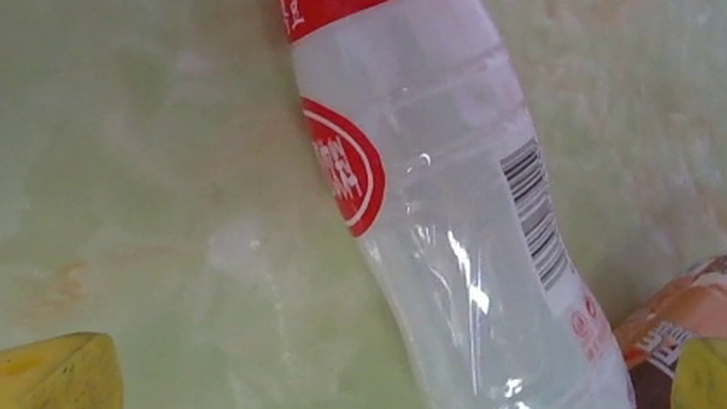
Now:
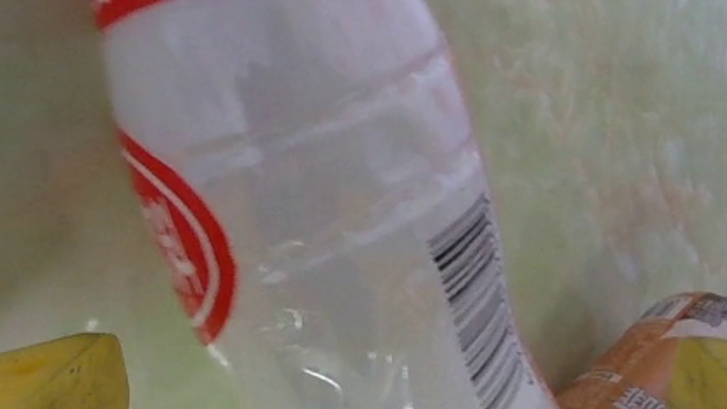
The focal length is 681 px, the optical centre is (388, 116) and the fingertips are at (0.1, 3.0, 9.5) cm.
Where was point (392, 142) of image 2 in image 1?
[475, 100]
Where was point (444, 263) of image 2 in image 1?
[510, 176]
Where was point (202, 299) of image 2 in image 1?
[362, 201]
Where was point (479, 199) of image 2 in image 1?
[530, 140]
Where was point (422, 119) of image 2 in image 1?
[492, 87]
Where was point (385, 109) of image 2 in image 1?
[470, 80]
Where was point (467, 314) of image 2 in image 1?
[526, 212]
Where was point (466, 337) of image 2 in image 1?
[526, 226]
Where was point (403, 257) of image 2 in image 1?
[485, 170]
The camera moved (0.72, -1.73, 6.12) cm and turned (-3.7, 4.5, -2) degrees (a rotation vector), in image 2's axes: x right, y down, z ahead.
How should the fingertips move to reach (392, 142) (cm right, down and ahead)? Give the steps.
Same point in image 1: (475, 100)
Lens distortion: small
With the camera's turn undone = (475, 100) rotated by (3.7, -4.5, 2) degrees = (423, 58)
Shift in y = 58 - 142 = -84 px
Pixels from centre = 58 - 116 = -58 px
Depth = (focal length * move down - pixels from centre * move ahead) / shift = (681 * (-1.73) - (-58) * 6.12) / (-84) = (-1178.13 - (-354.96)) / (-84) = -823.17 / (-84) = 9.8 cm
Right of the camera = (x - centre x) * depth / focal length = (392 - 388) * 9.8 / 681 = 0.1 cm
Down from the camera = (y - centre y) * depth / focal length = (142 - 116) * 9.8 / 681 = 0.4 cm
From the fingertips = (right, down, depth) - fingertips = (0.1, 0.4, 9.8) - (0.1, 3.0, 9.5) = (0.0, -2.6, 0.3) cm
If I closed now, would that point be between the fingertips? no
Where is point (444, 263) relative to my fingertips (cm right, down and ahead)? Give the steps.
Same point in image 1: (510, 176)
Lens distortion: small
With the camera's turn undone = (510, 176) rotated by (3.7, -4.5, 2) degrees = (454, 135)
Shift in y = 135 - 263 = -128 px
Pixels from centre = 135 - 116 = 19 px
Depth = (focal length * move down - pixels from centre * move ahead) / shift = (681 * (-1.73) - 19 * 6.12) / (-128) = (-1178.13 - 116.28) / (-128) = -1294.41 / (-128) = 10.1 cm
Right of the camera = (x - centre x) * depth / focal length = (444 - 388) * 10.1 / 681 = 0.8 cm
Down from the camera = (y - centre y) * depth / focal length = (263 - 116) * 10.1 / 681 = 2.2 cm
From the fingertips = (right, down, depth) - fingertips = (0.8, 2.2, 10.1) - (0.1, 3.0, 9.5) = (0.7, -0.8, 0.6) cm
If I closed now, would that point be between the fingertips? maybe
